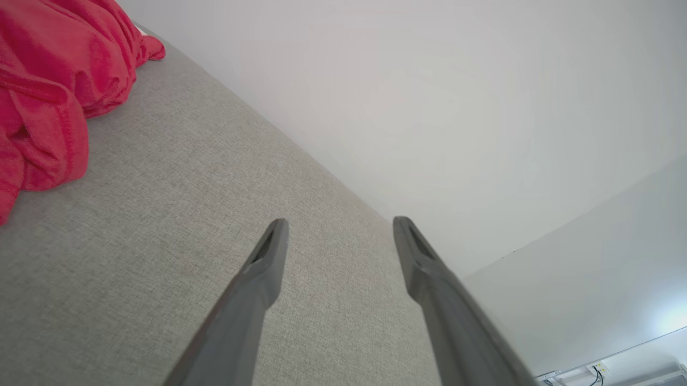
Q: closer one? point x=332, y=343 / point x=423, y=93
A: point x=332, y=343
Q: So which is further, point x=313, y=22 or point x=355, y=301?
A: point x=313, y=22
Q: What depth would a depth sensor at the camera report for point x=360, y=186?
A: 65.9 cm
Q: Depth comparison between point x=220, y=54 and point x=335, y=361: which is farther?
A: point x=220, y=54
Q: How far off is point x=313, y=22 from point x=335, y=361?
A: 50.2 cm
